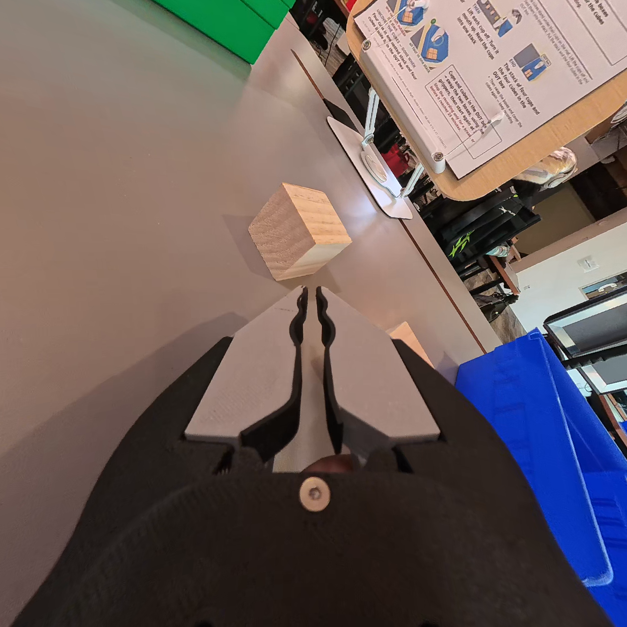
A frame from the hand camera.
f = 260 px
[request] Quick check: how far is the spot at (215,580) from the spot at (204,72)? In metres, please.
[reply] 0.390 metres
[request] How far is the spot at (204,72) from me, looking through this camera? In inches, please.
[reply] 10.9 inches
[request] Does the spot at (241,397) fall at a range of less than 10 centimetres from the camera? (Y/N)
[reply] Y
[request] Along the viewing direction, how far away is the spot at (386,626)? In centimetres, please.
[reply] 3.6 centimetres
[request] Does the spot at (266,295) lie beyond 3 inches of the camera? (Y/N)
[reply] Y
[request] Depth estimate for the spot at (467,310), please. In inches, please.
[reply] 21.5 inches
